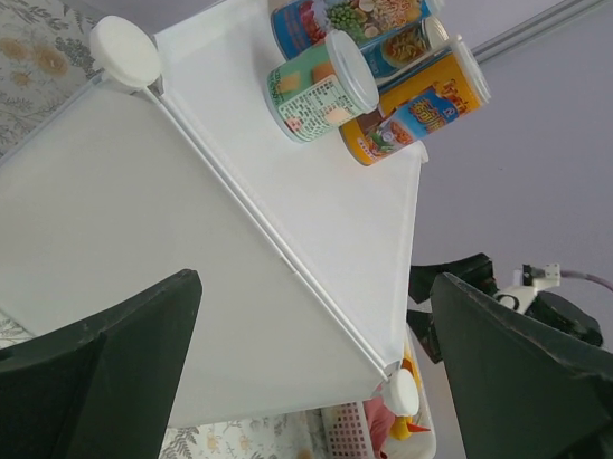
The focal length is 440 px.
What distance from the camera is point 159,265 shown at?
0.311 meters

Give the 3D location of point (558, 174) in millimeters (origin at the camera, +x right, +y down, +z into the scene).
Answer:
(482, -105, 805)

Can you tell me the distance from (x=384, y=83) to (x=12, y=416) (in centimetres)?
43.2

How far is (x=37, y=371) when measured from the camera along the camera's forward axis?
0.234 ft

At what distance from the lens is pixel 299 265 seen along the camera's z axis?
0.284 m

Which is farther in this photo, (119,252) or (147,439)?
(119,252)

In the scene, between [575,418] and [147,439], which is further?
[147,439]

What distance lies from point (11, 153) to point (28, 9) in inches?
15.17

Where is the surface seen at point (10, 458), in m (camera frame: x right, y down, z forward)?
(-0.045, 0.035, 0.067)

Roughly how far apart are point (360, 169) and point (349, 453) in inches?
18.67

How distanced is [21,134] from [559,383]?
565 millimetres

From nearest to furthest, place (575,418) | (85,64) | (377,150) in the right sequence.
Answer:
(575,418) → (377,150) → (85,64)

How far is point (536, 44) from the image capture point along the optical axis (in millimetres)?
875

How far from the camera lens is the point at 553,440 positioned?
0.225ft

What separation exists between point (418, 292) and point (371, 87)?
0.884ft

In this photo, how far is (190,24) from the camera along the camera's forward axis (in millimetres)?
273

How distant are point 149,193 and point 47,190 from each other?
0.076m

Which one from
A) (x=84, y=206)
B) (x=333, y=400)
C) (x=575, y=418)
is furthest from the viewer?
(x=333, y=400)

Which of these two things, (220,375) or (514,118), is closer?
(220,375)

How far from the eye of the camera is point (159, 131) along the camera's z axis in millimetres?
240

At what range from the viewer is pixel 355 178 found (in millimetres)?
436

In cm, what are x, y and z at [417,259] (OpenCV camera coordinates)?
(24.1, 6.5, 93.3)

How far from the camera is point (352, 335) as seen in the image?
0.314 metres
